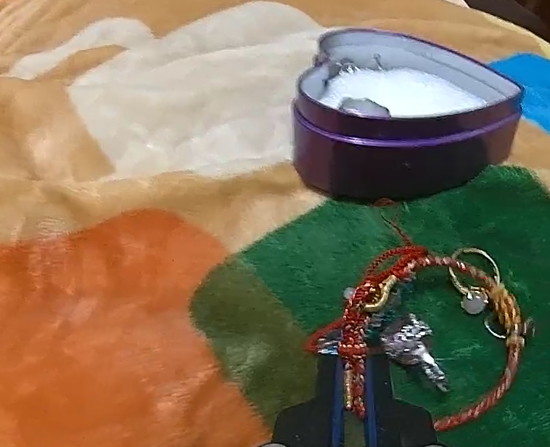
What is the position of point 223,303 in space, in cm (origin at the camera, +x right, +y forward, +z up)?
(-1.7, 13.9, -2.5)

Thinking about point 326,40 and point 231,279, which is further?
point 326,40

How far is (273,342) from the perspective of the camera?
130mm

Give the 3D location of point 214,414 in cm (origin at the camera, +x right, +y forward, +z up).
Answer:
(-1.6, 10.3, -4.6)

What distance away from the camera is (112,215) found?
0.159 metres

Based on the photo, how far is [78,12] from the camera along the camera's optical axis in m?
0.256

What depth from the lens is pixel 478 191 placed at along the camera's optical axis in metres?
0.168

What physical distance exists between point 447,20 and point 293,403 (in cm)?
28.5

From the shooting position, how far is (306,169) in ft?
0.566

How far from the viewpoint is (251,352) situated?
0.414 feet

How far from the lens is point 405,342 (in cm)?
12.9

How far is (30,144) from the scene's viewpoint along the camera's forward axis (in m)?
0.193

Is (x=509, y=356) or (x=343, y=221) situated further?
(x=343, y=221)

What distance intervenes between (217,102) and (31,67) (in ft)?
0.424

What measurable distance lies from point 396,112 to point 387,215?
0.157ft

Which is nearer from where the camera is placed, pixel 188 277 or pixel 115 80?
pixel 188 277

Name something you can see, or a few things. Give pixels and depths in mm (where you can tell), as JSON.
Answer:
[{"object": "silver charm", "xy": [407, 345], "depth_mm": 128}, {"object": "purple heart-shaped tin", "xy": [406, 153], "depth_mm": 151}, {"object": "red braided cord", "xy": [355, 378]}]

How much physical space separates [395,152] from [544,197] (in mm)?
72
